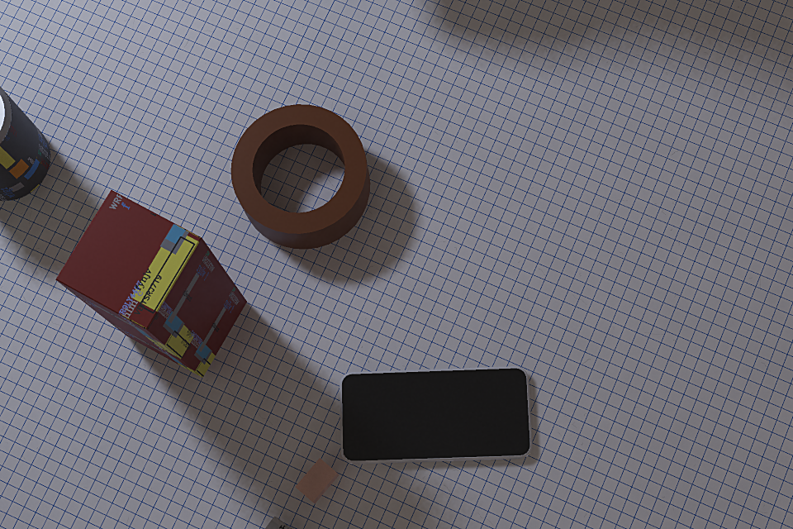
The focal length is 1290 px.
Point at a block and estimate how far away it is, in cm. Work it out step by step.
Position in the image: (317, 480)
Opposite edges: (304, 495), (329, 466)
Apparent span = √((329 − 304)² + (495 − 466)²) = 38 px
Actual span ≈ 3.0 cm
Depth = focal length × actual span ÷ apparent span = 1290 × 3.0 ÷ 38 = 101.8 cm
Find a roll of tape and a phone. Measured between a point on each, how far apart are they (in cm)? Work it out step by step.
Roll of tape: pixel (285, 135), depth ≈ 108.0 cm
Phone: pixel (435, 415), depth ≈ 103.7 cm
Offset across the image ≈ 26.1 cm
Depth offset = 108.0 − 103.7 = 4.3 cm
Distance = √(offset across the image² + depth offset²) = √(26.1² + 4.3²) = 26.5 cm
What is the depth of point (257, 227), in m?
1.075
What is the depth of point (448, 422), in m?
1.035
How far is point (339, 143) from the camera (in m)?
1.056
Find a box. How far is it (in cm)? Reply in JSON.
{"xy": [154, 283], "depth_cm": 87.5}
